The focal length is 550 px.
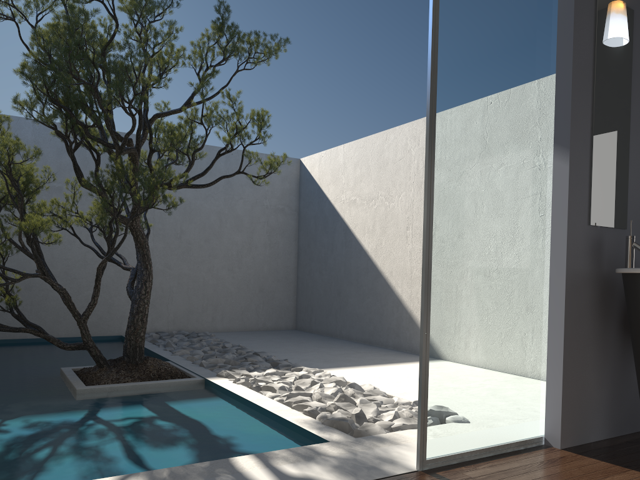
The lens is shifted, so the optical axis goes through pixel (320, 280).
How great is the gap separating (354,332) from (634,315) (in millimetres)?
4869

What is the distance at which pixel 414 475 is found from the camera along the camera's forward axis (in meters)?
2.50

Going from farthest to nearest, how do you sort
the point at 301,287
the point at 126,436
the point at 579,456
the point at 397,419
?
1. the point at 301,287
2. the point at 397,419
3. the point at 126,436
4. the point at 579,456

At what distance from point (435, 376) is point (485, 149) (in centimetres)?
116

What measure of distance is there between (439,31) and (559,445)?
7.24ft

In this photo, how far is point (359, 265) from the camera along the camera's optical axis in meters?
7.46

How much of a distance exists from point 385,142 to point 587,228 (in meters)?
4.28

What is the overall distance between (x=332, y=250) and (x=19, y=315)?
4476 mm

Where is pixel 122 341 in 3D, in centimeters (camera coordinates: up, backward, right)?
(-81, -727, -259)

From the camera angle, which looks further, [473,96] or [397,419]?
[397,419]

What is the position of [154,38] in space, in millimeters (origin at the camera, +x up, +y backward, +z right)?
(1776, -4063, -1215)

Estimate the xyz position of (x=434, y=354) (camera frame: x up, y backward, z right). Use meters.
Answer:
(-0.35, -2.62, 0.54)

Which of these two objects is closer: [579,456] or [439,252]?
[439,252]

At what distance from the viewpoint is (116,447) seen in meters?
2.95

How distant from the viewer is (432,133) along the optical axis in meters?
2.57

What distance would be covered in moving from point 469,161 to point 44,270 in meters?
3.14

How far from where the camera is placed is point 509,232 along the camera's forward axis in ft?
9.44

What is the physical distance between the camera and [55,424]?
3353 mm

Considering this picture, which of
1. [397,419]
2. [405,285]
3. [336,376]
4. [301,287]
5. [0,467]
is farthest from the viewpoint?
[301,287]

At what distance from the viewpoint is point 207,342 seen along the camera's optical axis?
6.76 m

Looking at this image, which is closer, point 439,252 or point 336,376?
point 439,252

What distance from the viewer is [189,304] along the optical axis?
26.3 ft

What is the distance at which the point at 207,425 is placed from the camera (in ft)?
11.2
